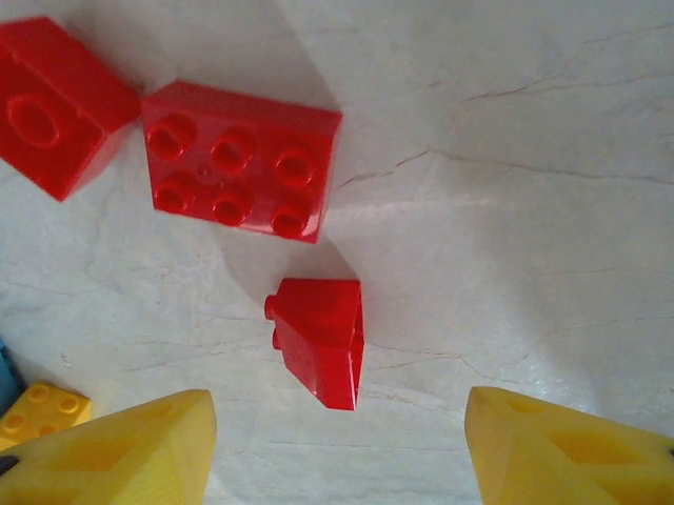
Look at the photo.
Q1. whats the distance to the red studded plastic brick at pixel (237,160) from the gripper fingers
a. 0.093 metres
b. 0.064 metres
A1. b

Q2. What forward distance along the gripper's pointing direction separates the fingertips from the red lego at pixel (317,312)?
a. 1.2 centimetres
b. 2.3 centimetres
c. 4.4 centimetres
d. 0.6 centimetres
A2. c

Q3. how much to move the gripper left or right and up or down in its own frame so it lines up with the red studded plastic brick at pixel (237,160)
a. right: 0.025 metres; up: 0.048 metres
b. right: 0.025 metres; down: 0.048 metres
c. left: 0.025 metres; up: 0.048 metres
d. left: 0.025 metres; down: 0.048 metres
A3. c

